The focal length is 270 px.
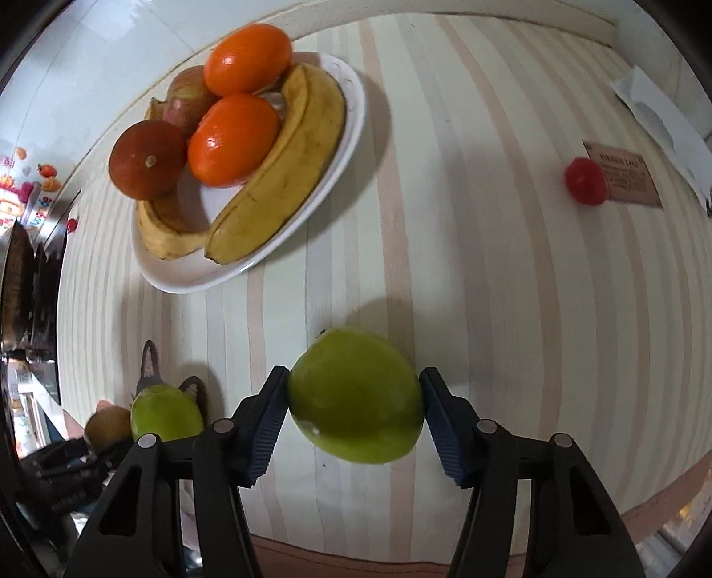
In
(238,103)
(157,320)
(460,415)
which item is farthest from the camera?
(157,320)

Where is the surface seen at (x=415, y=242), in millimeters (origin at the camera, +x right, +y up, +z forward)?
(33, 31, 140)

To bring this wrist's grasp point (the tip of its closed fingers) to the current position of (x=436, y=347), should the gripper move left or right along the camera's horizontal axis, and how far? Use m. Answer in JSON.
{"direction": "right", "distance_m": 0.040}

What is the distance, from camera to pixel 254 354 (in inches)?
6.20

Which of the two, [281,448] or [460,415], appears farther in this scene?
[281,448]

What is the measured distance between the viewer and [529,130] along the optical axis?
0.128 metres

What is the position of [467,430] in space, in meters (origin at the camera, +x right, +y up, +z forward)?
(0.036, -0.040, 0.074)

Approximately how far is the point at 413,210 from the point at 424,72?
129 millimetres

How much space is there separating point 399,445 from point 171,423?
0.133m

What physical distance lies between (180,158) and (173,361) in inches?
5.77

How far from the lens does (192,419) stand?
0.141 meters

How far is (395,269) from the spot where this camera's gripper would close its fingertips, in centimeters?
5.9

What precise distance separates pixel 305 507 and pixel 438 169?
0.223 meters

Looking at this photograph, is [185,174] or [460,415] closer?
[460,415]

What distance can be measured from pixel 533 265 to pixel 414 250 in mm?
66

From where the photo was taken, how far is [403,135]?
0.149 m

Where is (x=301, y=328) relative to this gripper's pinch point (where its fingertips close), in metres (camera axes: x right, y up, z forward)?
(-0.030, 0.022, 0.022)

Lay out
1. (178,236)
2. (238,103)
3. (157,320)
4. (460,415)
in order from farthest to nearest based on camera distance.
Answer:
(157,320) > (178,236) > (238,103) > (460,415)

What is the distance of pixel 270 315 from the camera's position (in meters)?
0.157

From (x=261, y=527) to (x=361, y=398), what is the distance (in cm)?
15.8

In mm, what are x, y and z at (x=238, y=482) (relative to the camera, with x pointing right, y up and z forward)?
(-33, -51, 61)

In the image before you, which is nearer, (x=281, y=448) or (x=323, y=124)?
(x=323, y=124)

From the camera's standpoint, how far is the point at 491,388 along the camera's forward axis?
12.2 centimetres

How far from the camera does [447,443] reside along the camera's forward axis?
0.252 feet

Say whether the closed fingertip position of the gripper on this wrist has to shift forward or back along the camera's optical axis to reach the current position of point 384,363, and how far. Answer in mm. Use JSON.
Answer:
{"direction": "back", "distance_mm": 28}

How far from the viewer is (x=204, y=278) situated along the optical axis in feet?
0.462

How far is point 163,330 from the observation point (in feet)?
0.601
